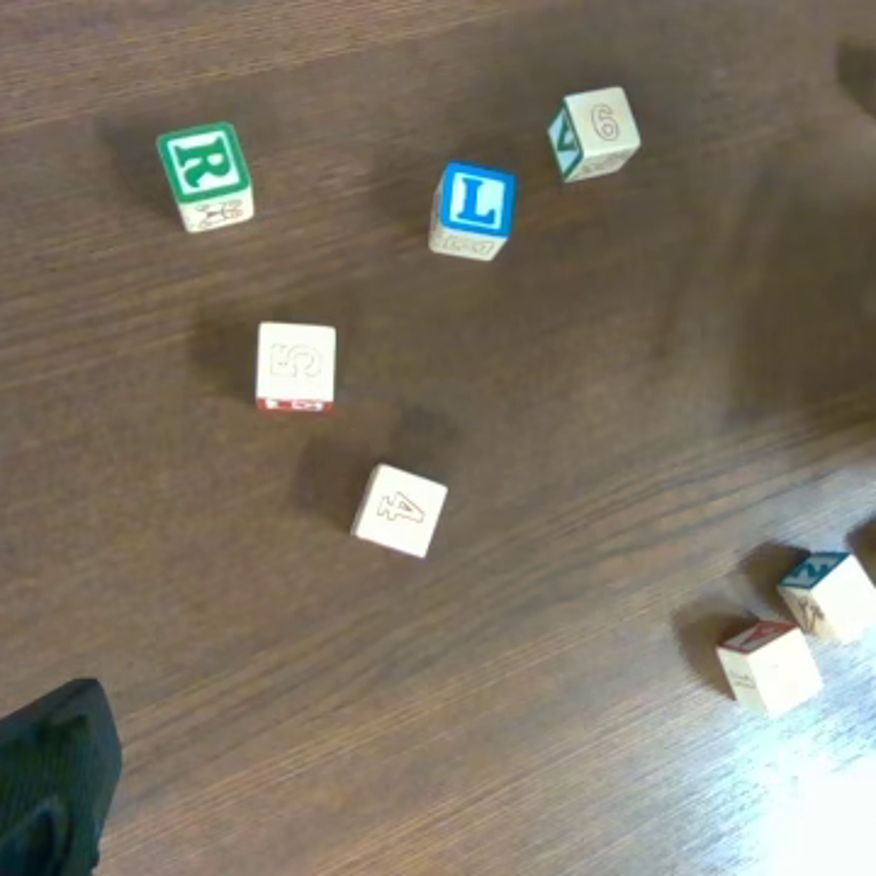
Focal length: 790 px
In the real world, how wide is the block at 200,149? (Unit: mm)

around 30 mm

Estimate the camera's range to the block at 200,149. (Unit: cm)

around 31.6 cm

